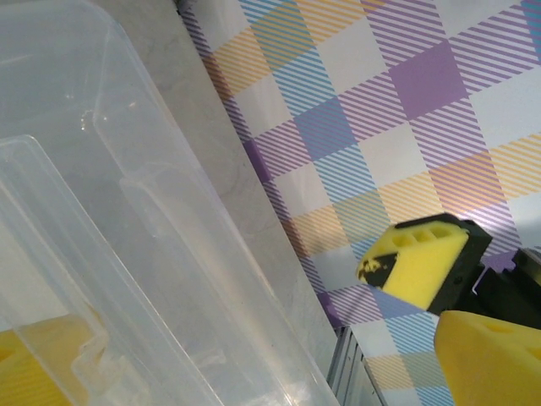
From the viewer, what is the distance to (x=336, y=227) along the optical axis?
64.5 centimetres

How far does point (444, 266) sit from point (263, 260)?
0.352 meters

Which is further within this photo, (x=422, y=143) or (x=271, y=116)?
(x=271, y=116)

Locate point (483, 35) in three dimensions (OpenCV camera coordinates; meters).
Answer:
(0.310, -0.239, 0.466)

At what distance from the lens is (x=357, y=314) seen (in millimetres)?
692

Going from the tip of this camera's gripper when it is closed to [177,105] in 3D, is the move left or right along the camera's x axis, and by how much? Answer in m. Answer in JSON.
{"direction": "left", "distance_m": 0.122}

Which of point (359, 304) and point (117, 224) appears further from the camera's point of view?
point (359, 304)

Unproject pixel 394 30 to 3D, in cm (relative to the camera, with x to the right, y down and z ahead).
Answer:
(19.7, -26.7, 50.4)

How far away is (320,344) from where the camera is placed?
580 mm

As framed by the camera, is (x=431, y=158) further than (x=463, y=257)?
Yes

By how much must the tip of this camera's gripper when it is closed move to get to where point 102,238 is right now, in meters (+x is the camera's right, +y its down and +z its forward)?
(-0.151, -0.004, 0.211)

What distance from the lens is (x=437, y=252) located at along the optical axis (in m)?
0.179

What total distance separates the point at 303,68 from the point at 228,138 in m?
0.182

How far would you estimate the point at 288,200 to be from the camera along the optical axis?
66.2 cm

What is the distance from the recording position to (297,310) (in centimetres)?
54.8

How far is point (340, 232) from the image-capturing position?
2.119 feet

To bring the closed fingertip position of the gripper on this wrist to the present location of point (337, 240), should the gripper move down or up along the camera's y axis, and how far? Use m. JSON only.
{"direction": "down", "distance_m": 0.036}

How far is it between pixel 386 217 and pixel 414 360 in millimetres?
319

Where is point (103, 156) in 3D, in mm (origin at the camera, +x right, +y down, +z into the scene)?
(-166, -48, 338)

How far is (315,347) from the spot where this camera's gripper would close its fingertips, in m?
0.520

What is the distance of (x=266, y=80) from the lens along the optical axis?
602 mm

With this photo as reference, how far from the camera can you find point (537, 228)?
0.520 metres

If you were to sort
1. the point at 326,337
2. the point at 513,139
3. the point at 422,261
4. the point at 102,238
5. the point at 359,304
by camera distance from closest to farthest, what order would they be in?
the point at 422,261, the point at 102,238, the point at 513,139, the point at 326,337, the point at 359,304

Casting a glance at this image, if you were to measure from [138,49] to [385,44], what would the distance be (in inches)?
14.43

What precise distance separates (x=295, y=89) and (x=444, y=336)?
55.2 centimetres

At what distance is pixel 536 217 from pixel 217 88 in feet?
1.925

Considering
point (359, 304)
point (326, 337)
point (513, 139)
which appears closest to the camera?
point (513, 139)
